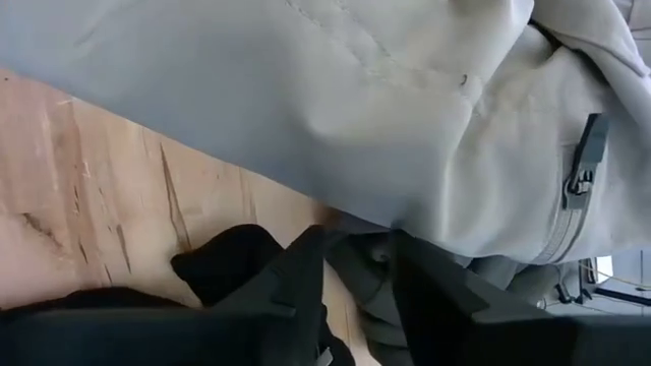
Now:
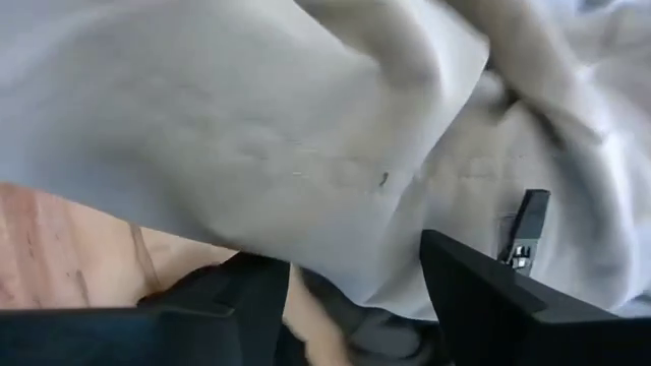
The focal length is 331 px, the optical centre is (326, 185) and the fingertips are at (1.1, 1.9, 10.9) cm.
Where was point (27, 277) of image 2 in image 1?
[74, 228]
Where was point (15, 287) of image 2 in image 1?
[64, 237]
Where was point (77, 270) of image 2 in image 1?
[118, 225]
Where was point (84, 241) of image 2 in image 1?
[125, 198]
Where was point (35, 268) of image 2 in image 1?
[80, 221]
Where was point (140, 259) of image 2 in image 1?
[174, 221]
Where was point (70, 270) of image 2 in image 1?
[111, 224]
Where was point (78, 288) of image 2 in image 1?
[118, 241]
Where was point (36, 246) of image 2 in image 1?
[81, 199]
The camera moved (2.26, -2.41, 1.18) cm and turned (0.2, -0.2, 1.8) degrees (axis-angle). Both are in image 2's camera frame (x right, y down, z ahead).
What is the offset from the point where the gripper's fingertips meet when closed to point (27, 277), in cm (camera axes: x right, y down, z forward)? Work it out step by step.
Same point in image 1: (74, 228)
Lens distortion: small
With the camera's turn undone = (74, 228) rotated by (-0.2, 0.2, -1.8) degrees = (77, 237)
Disparity in x = 77 - 27 = 50 px
Pixels from centre = 77 - 326 = -249 px
Depth = (focal length * move right - pixels from centre * move ahead) / disparity = (331 * 2.26 - (-249) * 1.18) / 50 = (748.06 - (-293.82)) / 50 = 1041.88 / 50 = 20.8 cm
Right of the camera ~ -19.0 cm
Down from the camera ~ 5.8 cm
Offset = (right, down, depth) - fingertips = (-19.0, 5.8, 20.8) - (1.1, 1.9, 10.9) = (-20.1, 3.9, 9.9) cm
Would the fingertips close on that exact spot? no
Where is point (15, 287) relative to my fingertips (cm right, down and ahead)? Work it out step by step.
Same point in image 1: (64, 237)
Lens distortion: small
With the camera's turn undone = (64, 237) rotated by (-0.2, 0.2, -1.8) degrees = (67, 246)
Disparity in x = 67 - 15 = 52 px
Pixels from centre = 67 - 326 = -259 px
Depth = (focal length * move right - pixels from centre * move ahead) / disparity = (331 * 2.26 - (-259) * 1.18) / 52 = (748.06 - (-305.62)) / 52 = 1053.68 / 52 = 20.3 cm
Right of the camera ~ -19.3 cm
Down from the camera ~ 6.3 cm
Offset = (right, down, depth) - fingertips = (-19.3, 6.3, 20.3) - (1.1, 1.9, 10.9) = (-20.4, 4.4, 9.4) cm
Would the fingertips close on that exact spot? no
